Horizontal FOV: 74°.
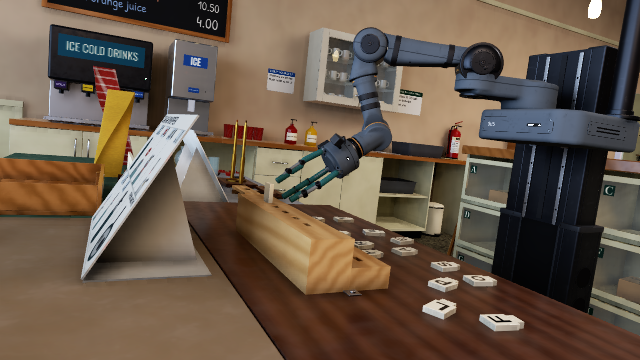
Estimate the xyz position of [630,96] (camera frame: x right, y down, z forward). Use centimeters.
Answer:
(75.0, -20.2, 103.1)

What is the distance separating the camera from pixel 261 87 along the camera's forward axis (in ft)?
14.361

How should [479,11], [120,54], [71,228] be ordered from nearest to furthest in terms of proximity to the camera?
[71,228] < [120,54] < [479,11]

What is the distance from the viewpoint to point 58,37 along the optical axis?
3.181 m

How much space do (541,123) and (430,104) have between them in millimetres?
4500

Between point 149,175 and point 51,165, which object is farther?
point 51,165

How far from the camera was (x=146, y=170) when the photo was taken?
755mm

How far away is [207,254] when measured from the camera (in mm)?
834

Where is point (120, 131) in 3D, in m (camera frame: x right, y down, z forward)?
(-0.804, -0.195, 1.718)

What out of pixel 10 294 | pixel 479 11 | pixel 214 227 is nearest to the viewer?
pixel 10 294

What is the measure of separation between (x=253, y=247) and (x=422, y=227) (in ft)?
13.528

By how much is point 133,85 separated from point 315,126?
1932 mm

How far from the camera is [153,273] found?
2.274 ft

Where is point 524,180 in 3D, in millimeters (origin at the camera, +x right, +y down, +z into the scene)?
(615, 2, 1282)

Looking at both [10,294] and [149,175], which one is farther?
[149,175]

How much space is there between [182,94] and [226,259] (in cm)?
308.8

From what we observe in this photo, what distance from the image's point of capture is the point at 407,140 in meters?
5.273

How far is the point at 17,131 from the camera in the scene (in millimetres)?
3000

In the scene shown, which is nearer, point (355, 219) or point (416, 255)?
point (416, 255)

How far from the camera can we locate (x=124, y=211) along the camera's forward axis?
680mm

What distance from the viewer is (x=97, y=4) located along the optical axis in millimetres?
3641

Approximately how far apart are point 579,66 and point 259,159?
293.4 cm

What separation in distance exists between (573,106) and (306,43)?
3.688 m
